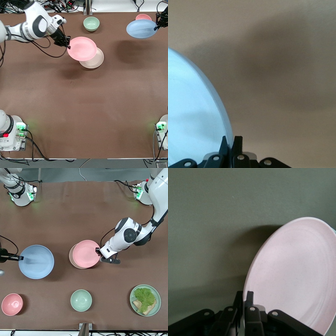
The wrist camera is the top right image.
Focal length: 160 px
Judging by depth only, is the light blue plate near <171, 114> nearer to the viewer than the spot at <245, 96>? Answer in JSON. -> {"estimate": true}
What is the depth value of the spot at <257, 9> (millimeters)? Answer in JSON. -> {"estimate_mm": 307}
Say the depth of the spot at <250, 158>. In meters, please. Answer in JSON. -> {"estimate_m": 0.126}
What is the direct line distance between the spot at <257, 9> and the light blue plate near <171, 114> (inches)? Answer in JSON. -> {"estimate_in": 9.4}
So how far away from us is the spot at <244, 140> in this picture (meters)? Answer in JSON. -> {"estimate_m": 0.441}
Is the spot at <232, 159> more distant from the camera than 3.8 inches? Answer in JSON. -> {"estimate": true}
